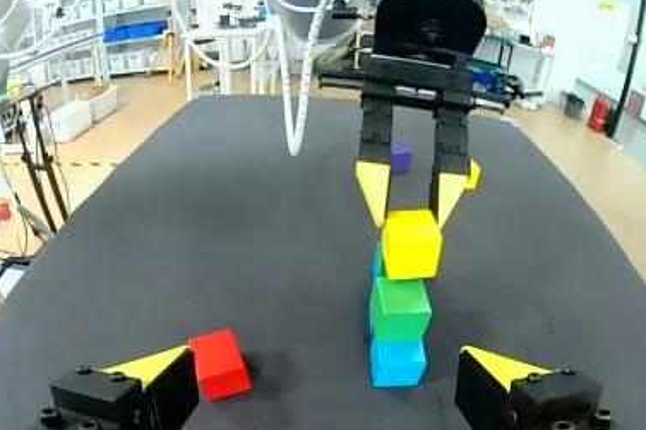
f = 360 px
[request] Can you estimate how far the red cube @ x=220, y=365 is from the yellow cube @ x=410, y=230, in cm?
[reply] approx 13.6 centimetres
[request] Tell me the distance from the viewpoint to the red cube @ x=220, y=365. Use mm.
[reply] Around 192 millimetres.
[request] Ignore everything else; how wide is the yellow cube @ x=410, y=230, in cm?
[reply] 3.4 centimetres wide.
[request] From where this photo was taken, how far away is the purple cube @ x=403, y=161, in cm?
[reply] 44.8 centimetres.
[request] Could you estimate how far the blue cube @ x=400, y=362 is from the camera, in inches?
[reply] It's roughly 8.2 inches from the lens.
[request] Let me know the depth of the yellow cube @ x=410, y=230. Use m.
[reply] Approximately 0.208 metres.
